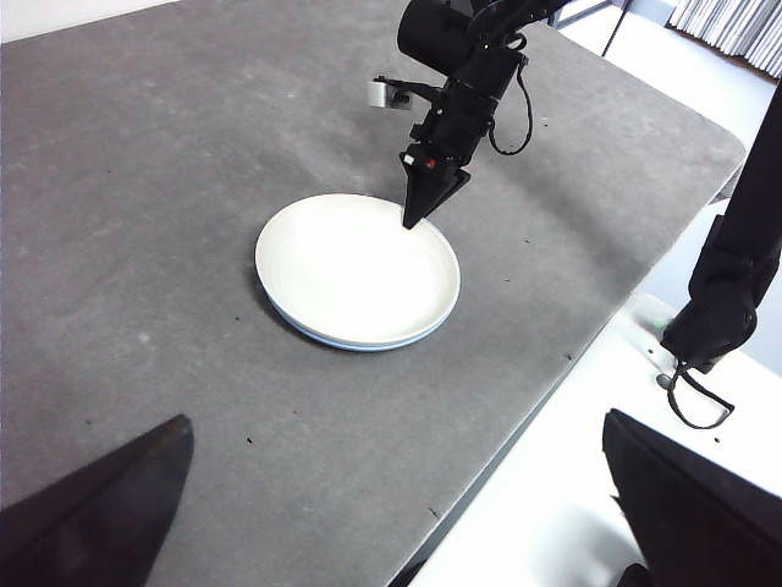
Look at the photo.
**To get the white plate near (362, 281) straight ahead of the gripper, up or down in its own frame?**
down

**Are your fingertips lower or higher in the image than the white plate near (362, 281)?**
lower

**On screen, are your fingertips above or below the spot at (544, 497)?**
above

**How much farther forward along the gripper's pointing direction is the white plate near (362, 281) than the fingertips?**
429 mm

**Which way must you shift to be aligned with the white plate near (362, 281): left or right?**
left

